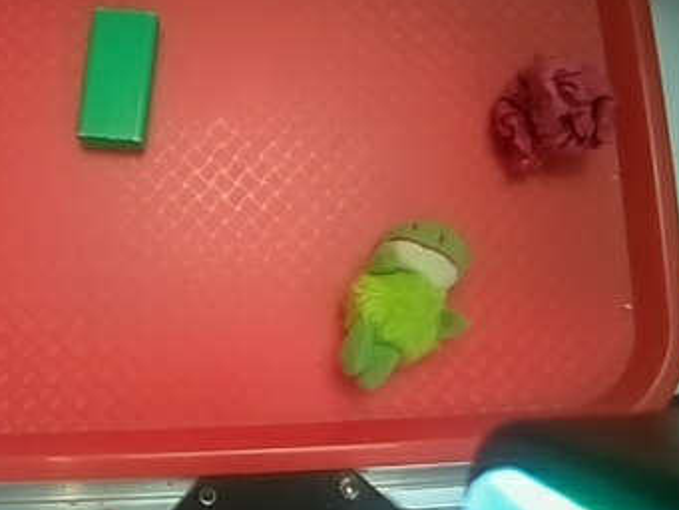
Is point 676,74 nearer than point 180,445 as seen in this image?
No

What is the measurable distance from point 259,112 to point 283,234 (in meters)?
0.058

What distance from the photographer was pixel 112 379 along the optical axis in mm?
274

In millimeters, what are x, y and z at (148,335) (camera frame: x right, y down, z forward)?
(-83, 35, 280)

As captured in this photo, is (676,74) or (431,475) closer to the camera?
(431,475)

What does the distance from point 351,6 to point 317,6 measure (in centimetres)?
1.6

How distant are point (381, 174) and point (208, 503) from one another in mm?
164

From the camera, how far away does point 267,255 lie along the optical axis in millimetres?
295

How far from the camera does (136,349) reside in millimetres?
278

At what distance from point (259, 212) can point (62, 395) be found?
4.69 inches

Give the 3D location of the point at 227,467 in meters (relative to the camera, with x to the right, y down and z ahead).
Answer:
(-0.045, 0.087, 0.264)

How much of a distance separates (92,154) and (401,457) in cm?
19.0

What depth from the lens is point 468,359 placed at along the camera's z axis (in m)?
0.306

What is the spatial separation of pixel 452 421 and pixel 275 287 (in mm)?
98

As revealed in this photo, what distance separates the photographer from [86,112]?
0.910 feet

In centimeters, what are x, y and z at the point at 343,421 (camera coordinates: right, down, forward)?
(0.3, 7.3, 29.0)

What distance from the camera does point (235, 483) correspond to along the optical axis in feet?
0.876

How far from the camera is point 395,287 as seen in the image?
10.70 inches

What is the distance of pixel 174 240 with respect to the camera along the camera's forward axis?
288 millimetres

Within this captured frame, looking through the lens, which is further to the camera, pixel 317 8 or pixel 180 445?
pixel 317 8

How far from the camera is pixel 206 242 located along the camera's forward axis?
0.290m
